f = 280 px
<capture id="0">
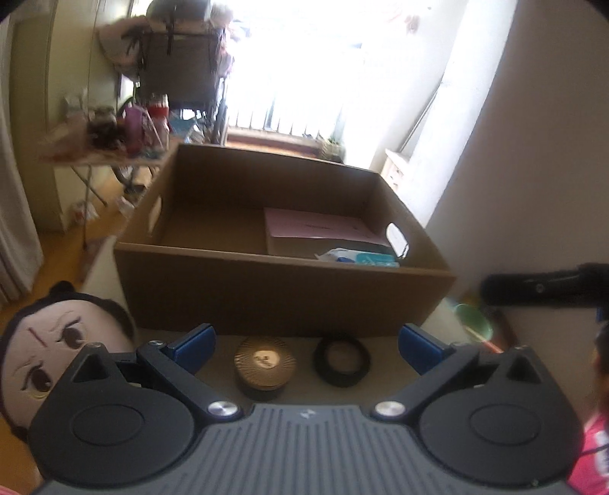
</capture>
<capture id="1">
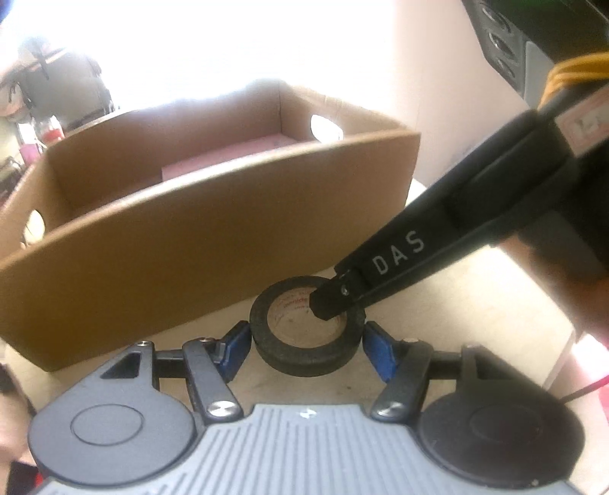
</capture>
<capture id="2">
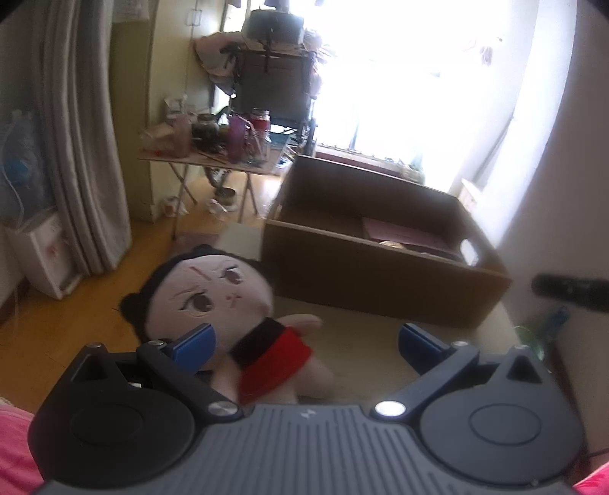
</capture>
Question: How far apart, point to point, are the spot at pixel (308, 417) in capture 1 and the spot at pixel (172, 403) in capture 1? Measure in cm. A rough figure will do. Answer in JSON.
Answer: {"value_cm": 3}

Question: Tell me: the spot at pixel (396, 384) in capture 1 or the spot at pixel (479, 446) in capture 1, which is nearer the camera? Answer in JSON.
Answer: {"value": "spot at pixel (479, 446) in capture 1"}

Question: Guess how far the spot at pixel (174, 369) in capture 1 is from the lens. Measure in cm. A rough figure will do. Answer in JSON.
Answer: {"value_cm": 10}

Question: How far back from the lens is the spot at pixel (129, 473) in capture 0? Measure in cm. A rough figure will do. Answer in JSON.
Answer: {"value_cm": 4}

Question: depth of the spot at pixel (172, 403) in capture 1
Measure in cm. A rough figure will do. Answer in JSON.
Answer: {"value_cm": 6}

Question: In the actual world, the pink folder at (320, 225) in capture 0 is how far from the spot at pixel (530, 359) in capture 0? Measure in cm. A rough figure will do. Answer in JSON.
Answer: {"value_cm": 49}

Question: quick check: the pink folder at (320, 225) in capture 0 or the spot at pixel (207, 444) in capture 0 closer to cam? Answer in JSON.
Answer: {"value": "spot at pixel (207, 444) in capture 0"}

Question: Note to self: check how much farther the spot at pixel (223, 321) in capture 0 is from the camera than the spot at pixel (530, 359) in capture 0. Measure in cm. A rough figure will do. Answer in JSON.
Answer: {"value_cm": 25}

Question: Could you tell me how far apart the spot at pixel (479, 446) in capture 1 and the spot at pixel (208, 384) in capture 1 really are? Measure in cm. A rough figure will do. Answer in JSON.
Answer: {"value_cm": 7}

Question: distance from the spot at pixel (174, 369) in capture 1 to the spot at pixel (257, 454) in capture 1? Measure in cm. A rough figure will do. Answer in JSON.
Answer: {"value_cm": 6}

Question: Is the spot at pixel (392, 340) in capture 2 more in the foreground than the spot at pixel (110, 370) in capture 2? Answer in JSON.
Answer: {"value": false}

